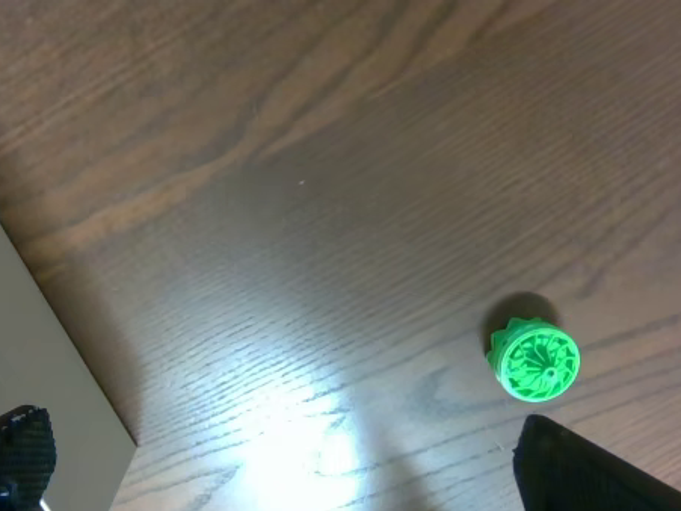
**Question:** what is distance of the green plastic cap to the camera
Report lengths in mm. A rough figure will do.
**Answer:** Approximately 309 mm.

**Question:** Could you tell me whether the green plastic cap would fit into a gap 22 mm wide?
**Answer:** No.

